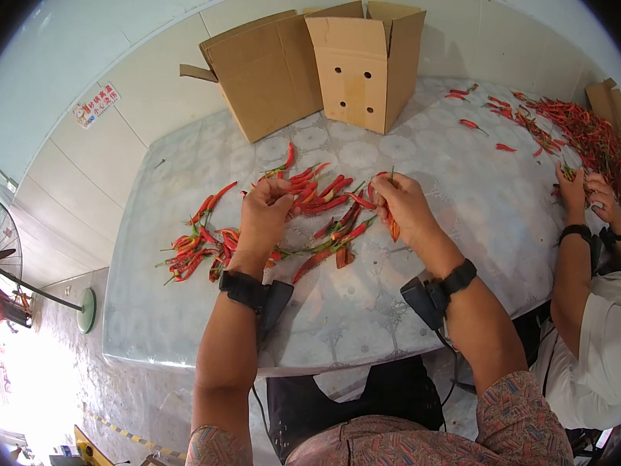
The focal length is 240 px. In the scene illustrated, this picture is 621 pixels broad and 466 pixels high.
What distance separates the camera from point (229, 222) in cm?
43.1

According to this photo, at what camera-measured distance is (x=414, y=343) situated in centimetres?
27.6

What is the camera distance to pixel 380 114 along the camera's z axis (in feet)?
1.386

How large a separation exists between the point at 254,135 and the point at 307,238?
29.0 centimetres

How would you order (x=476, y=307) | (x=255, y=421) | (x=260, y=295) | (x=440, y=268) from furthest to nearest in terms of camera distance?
(x=255, y=421)
(x=260, y=295)
(x=440, y=268)
(x=476, y=307)

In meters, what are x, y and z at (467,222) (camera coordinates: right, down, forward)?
(0.263, -0.021, 0.339)

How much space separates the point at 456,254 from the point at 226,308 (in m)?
0.298

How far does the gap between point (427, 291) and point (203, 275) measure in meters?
0.352

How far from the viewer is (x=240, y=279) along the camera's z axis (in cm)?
28.2

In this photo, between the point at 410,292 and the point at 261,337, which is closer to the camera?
the point at 410,292

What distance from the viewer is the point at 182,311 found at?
35.9 cm

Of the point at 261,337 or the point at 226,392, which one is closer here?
the point at 226,392

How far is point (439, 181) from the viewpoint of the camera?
38.5cm

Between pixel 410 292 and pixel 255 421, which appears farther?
pixel 255 421

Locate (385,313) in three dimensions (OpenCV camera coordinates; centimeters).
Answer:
(10.3, 11.0, 30.5)

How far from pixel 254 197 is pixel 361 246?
0.172 metres

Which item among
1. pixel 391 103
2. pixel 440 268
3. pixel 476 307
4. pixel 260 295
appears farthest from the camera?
pixel 391 103

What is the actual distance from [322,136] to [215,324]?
1.380 ft

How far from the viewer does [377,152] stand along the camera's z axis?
44.2 cm

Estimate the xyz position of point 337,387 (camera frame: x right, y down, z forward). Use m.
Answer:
(0.115, 0.654, 0.854)

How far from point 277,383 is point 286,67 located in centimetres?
70.3

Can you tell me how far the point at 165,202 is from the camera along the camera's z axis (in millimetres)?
493

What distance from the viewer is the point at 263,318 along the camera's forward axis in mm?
301
